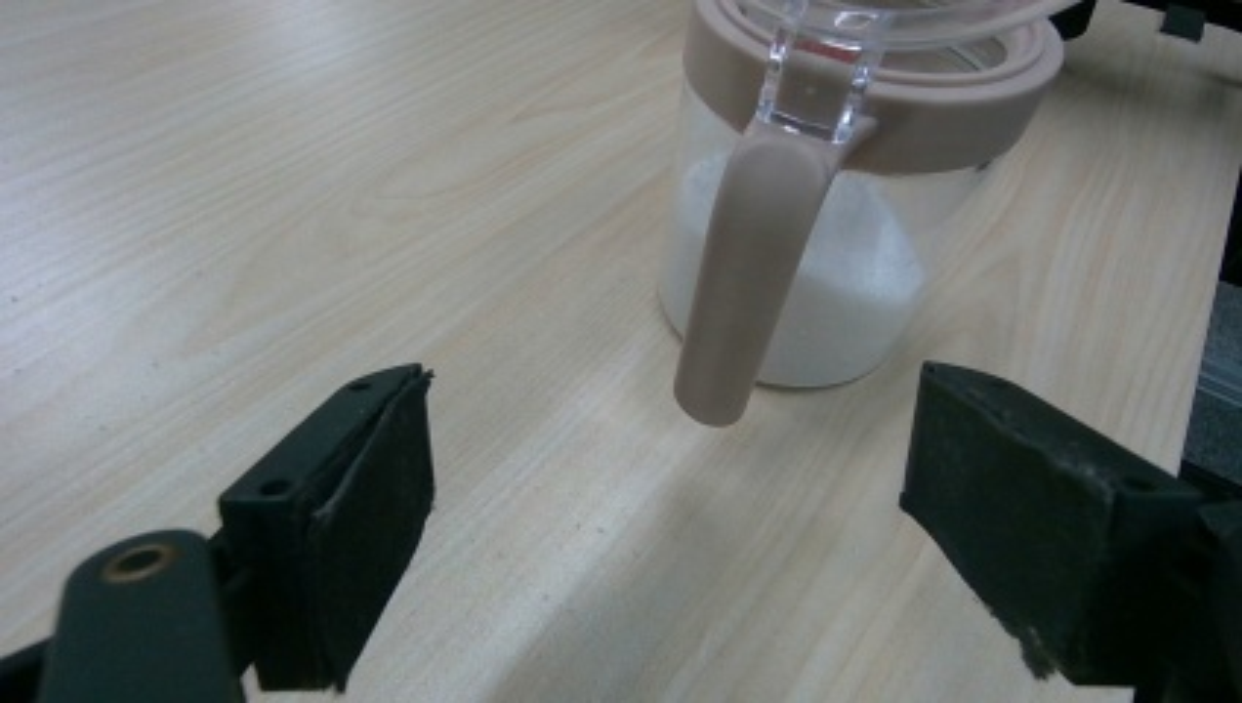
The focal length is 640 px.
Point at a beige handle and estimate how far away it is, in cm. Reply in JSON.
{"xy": [783, 168], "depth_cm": 10.9}
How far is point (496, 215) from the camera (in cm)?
23.2
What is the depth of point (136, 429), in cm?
16.6
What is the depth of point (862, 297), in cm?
16.2
